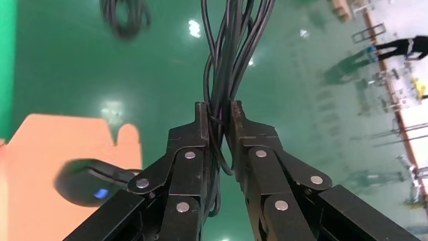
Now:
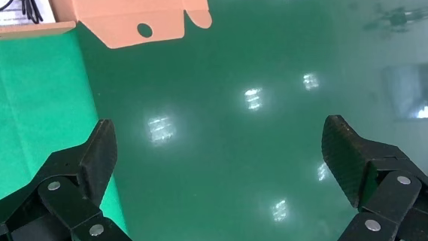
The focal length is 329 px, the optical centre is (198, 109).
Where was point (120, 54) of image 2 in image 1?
out of view
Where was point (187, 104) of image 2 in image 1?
out of view
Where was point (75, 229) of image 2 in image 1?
on the gripper
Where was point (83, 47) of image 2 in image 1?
out of view
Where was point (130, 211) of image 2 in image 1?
out of view
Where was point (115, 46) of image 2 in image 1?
out of view
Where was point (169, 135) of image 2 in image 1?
out of view
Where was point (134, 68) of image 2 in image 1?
out of view
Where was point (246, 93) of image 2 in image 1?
out of view
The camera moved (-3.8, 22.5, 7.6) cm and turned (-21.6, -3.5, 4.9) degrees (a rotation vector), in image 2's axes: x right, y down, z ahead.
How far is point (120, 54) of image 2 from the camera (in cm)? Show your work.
Match in image 1: out of view, so can't triangulate
Estimated depth ≈ 51.5 cm
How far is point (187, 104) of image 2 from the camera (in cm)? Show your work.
Match in image 1: out of view, so can't triangulate
Estimated depth ≈ 60.6 cm
